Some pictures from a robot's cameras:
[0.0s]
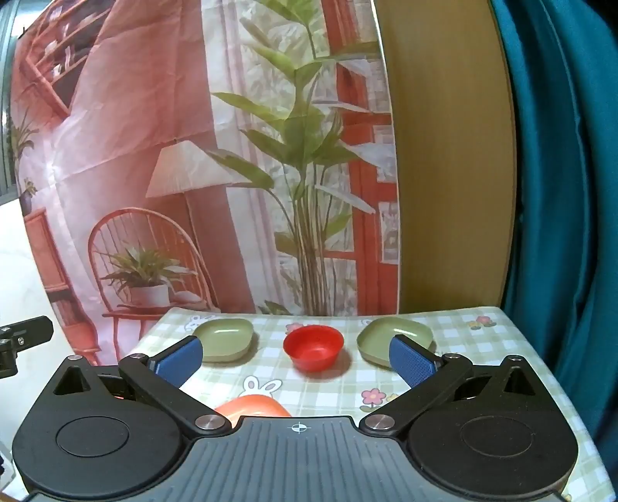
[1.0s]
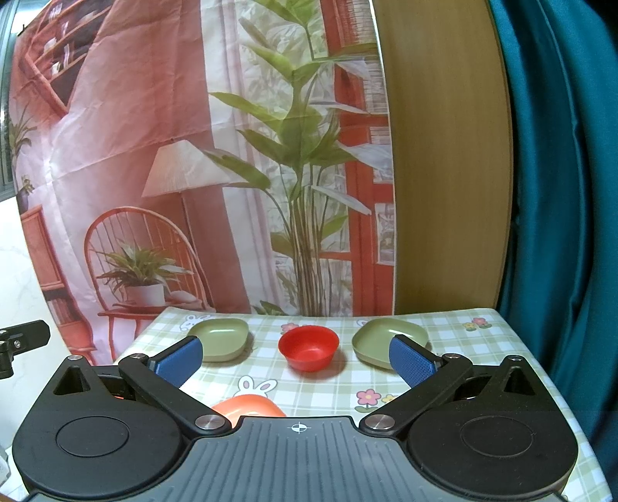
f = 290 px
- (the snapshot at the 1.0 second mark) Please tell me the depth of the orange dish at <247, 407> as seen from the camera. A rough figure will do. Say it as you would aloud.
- Forty-two centimetres
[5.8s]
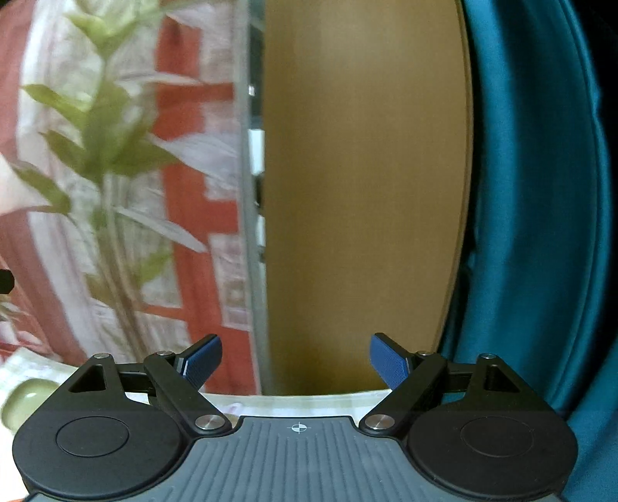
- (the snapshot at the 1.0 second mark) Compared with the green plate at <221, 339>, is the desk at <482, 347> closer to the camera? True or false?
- True
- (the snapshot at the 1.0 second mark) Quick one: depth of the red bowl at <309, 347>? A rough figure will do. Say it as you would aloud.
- Fifty-eight centimetres
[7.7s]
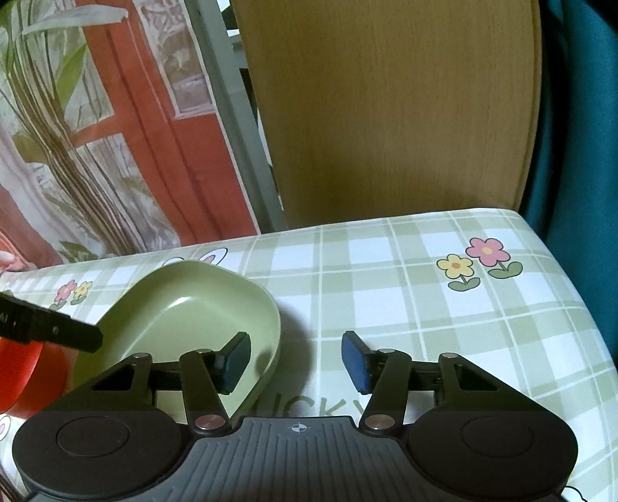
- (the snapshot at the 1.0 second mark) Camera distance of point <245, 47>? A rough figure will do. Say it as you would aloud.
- Forty-nine centimetres
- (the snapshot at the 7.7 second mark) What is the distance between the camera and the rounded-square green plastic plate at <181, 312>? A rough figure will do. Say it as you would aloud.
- Nineteen centimetres
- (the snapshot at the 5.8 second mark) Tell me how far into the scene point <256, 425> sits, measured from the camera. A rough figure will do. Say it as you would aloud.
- Six centimetres
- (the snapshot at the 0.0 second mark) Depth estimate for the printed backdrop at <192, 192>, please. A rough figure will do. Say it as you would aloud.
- Sixty-five centimetres
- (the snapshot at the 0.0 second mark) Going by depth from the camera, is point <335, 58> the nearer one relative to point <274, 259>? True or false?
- True
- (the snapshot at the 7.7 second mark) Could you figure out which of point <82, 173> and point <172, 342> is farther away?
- Point <82, 173>
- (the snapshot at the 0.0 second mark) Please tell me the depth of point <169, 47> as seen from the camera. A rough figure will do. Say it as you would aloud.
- Forty-nine centimetres
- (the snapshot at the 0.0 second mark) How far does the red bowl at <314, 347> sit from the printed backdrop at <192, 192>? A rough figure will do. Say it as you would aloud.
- Forty-five centimetres
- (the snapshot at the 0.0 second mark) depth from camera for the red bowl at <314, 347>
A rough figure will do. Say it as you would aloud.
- Fifty-eight centimetres
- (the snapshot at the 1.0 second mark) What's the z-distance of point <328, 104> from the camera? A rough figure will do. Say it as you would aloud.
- Fifty-four centimetres
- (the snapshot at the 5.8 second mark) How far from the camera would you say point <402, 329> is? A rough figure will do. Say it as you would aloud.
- Forty-three centimetres
